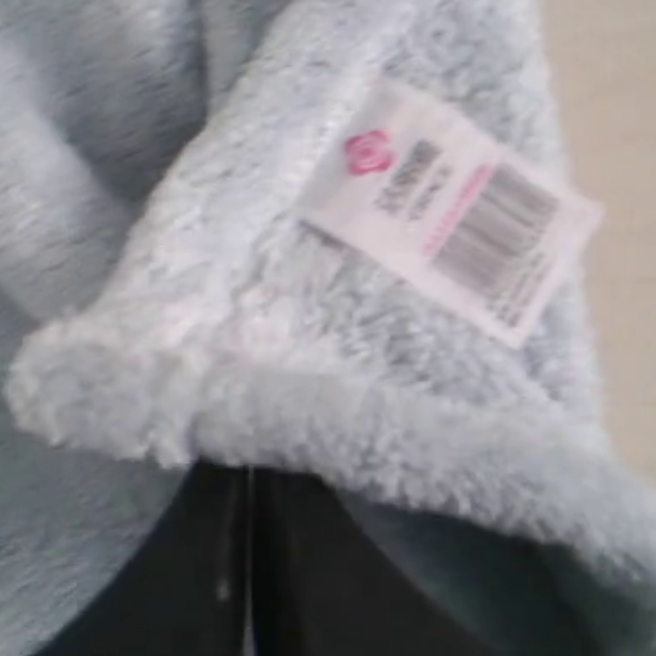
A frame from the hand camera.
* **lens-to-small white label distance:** 14.2cm
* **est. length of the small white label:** 4.3cm
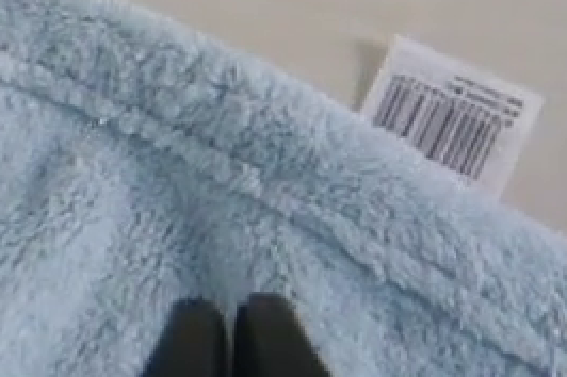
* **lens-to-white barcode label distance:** 19.9cm
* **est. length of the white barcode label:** 3.0cm
